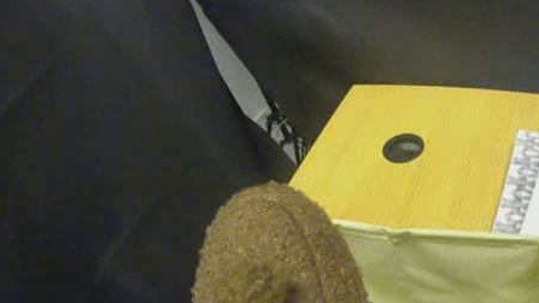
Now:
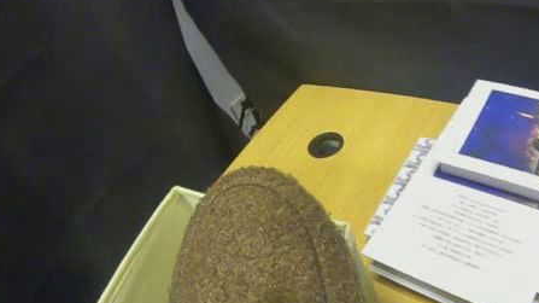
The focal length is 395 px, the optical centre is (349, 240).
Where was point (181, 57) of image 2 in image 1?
[207, 66]
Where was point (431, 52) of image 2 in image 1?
[499, 41]
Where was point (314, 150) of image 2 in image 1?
[390, 155]
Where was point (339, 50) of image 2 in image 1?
[393, 43]
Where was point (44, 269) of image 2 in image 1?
out of view
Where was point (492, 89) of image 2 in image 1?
out of view
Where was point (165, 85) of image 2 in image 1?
[194, 98]
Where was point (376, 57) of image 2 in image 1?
[437, 49]
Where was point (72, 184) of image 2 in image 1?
[100, 215]
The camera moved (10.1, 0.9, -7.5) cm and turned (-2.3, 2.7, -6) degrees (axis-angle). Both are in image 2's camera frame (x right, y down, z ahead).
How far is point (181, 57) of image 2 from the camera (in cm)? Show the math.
Same point in image 1: (207, 66)
Lens distortion: too large to triangulate
Depth by eye ≈ 72.7 cm
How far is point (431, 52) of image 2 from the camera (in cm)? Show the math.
Same point in image 1: (499, 41)
Lens distortion: too large to triangulate
Depth by eye ≈ 54.2 cm
